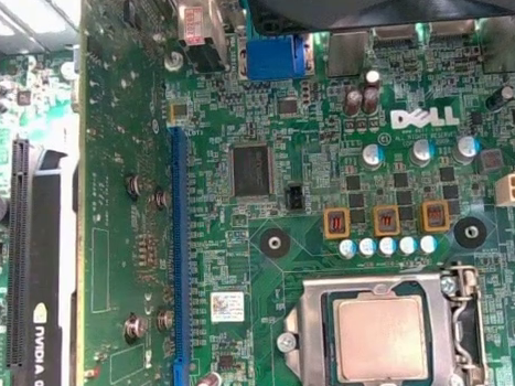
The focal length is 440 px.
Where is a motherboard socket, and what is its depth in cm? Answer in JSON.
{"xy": [462, 339], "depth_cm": 15.8}
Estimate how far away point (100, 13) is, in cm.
11.6
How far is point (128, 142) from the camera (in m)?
0.128
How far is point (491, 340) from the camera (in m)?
0.160
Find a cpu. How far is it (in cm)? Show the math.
Position in the image: (379, 338)
Endpoints: (336, 342), (425, 336)
Span in the image = √((425 − 336)² + (342 − 336)²) = 89 px
Actual span ≈ 3.2 cm
Distance from the camera = focal length × actual span ÷ span in the image = 440 × 3.2 ÷ 89 = 15.8 cm
